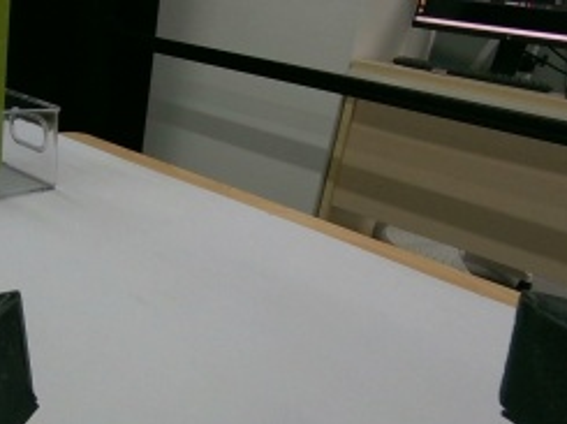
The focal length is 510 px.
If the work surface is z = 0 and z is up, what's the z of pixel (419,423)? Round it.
0 centimetres.

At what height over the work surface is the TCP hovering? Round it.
11 centimetres.

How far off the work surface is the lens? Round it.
16 centimetres.

